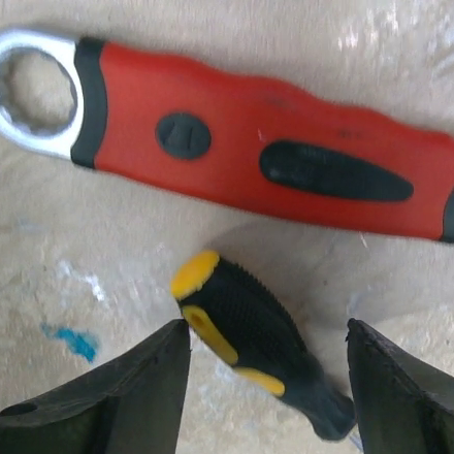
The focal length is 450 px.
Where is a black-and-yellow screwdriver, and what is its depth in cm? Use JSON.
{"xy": [247, 330], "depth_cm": 13.1}
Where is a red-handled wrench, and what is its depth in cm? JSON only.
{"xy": [272, 155], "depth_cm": 11.4}
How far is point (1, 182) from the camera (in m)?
0.133
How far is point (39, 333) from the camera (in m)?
0.158
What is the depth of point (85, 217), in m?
0.138
